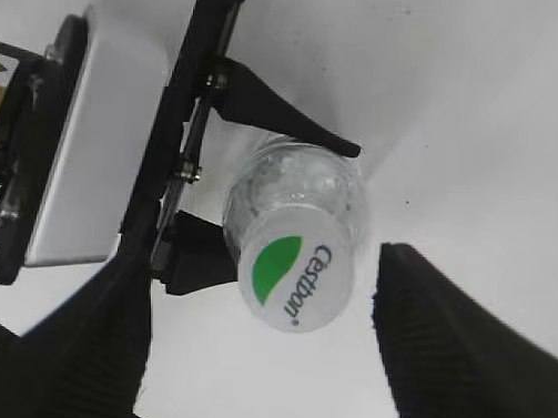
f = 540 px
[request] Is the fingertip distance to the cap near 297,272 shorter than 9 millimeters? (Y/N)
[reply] N
